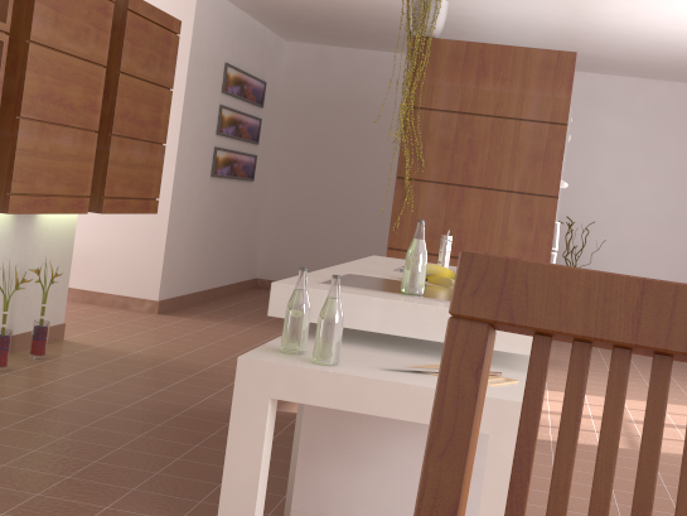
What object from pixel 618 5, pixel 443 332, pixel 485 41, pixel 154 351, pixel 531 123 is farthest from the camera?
pixel 485 41

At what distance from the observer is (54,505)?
3.54m

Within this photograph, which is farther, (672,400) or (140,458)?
(672,400)

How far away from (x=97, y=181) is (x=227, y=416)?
163cm

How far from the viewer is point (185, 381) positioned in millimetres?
5853

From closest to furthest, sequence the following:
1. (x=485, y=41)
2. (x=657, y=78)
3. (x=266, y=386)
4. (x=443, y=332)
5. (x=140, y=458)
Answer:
(x=266, y=386), (x=443, y=332), (x=140, y=458), (x=485, y=41), (x=657, y=78)

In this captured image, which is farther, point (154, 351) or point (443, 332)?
point (154, 351)

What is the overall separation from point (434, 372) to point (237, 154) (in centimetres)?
713

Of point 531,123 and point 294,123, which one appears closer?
point 531,123

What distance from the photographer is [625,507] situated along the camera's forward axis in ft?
14.7

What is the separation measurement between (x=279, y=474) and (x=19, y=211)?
5.77 ft

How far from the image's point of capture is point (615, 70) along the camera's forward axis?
10.2 meters

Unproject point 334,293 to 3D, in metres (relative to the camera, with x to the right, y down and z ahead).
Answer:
(-0.02, 0.09, 2.88)

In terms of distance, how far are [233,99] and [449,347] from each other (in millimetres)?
8809

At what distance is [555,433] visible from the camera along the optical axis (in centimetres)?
579

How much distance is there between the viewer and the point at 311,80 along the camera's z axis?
36.4ft

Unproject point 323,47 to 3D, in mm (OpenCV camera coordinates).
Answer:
(-202, -2104, 11066)

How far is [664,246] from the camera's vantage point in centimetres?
1060

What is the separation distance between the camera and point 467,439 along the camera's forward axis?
2.92 ft

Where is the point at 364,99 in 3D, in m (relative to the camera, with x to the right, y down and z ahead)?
(0.21, -1.57, 11.01)

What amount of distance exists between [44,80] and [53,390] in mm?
1435

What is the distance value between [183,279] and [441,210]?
322 cm

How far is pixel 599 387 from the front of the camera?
755cm
